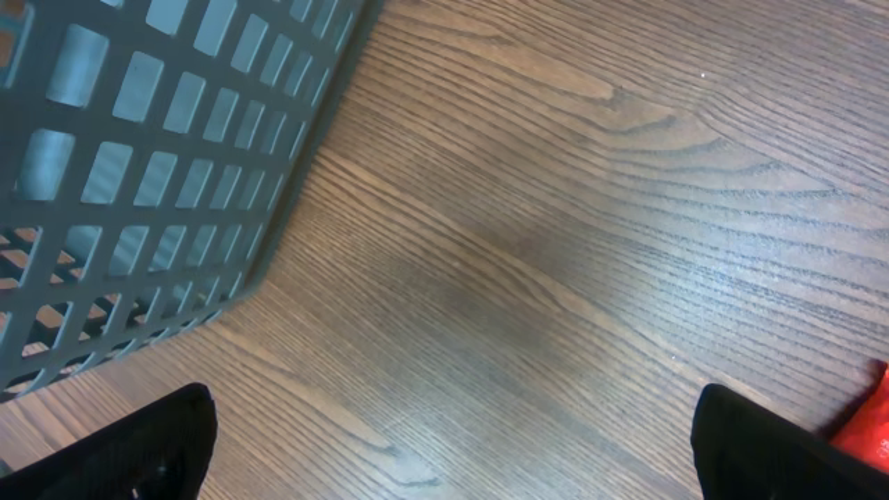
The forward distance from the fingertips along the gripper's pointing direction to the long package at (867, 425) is 10.3 centimeters.
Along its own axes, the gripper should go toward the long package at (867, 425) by 22.4 centimeters right and 11.5 centimeters down.
